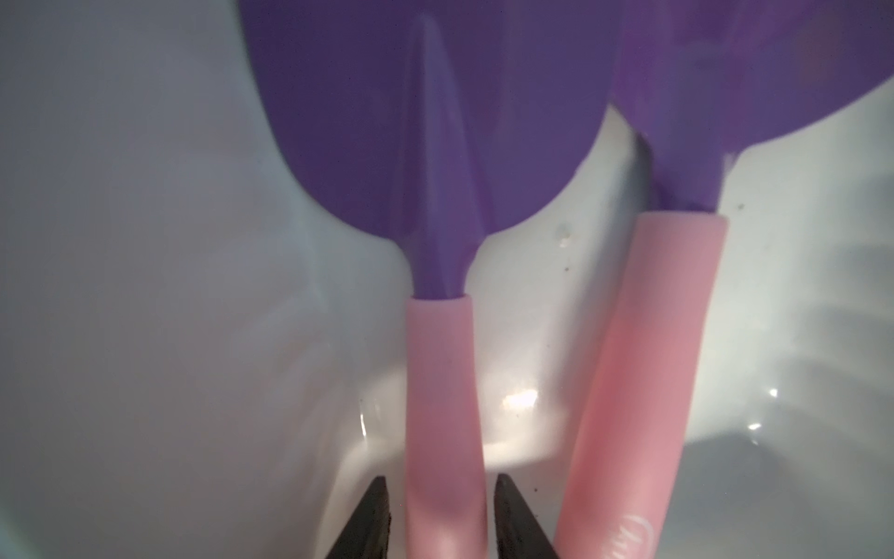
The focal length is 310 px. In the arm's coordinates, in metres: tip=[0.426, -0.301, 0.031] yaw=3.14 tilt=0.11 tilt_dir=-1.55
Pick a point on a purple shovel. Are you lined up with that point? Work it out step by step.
Purple shovel: at (731, 72)
Spot straight below the gripper: (442, 444)
Error right in the picture ≈ 0.063 m
Error up in the picture ≈ 0.099 m
Picture right, in the arm's axes = (cos(yaw), sin(yaw)) = (cos(3.14), sin(3.14)) = (-1.000, 0.002)
Picture up, in the arm's axes = (-sin(yaw), cos(yaw)) = (-0.002, -1.000)
Move = error right × picture right + error up × picture up = 0.063 × (-1.000, 0.002) + 0.099 × (-0.002, -1.000) = (-0.063, -0.099) m
Goal = tip + move = (0.426, -0.301) + (-0.063, -0.099) = (0.363, -0.400) m
Length of the move = √((-0.063)² + (-0.099)²) = 0.117 m
Lined up (within 0.02 m)? 0.117 ≥ 0.02, so no
